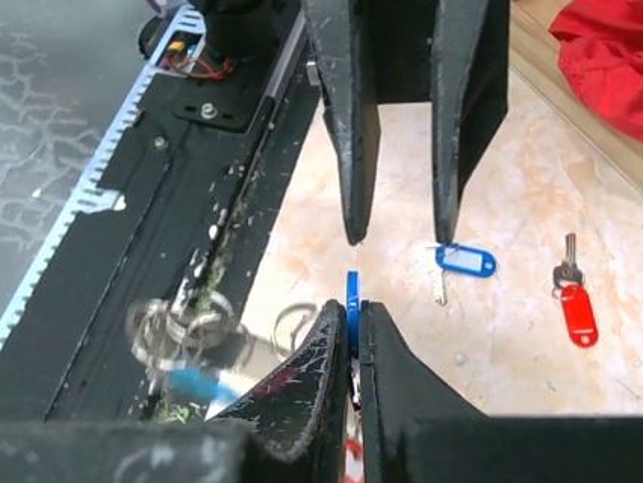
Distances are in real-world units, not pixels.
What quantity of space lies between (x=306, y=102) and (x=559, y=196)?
0.241 m

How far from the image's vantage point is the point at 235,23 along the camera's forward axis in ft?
1.712

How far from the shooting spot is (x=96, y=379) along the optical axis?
0.430 meters

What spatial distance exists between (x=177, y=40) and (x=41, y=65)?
126mm

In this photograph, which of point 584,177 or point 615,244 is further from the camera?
point 584,177

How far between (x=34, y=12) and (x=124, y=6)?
8.7cm

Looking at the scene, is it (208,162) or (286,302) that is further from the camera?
(208,162)

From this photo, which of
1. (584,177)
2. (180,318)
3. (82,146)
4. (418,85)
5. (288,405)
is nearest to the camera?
(288,405)

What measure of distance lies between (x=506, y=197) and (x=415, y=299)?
12.2 centimetres

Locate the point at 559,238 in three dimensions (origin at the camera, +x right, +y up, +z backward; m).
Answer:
(0.192, 0.002, -0.464)

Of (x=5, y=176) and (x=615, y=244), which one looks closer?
(x=615, y=244)

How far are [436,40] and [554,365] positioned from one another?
317 mm

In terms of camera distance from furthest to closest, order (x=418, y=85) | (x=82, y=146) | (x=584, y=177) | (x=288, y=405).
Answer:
(x=82, y=146)
(x=584, y=177)
(x=418, y=85)
(x=288, y=405)

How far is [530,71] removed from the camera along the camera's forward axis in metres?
0.532

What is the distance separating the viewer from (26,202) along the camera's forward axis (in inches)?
19.71

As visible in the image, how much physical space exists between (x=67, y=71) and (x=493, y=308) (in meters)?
0.440

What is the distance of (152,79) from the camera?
22.13 inches

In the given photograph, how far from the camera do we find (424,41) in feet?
0.695

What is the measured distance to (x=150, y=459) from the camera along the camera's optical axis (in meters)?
0.036

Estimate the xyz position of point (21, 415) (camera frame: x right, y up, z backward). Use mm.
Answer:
(-201, -117, -417)

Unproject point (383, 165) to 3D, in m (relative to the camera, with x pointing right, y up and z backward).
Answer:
(0.054, 0.065, -0.507)

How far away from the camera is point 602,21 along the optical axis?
1.604ft

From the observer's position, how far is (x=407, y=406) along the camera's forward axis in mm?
85
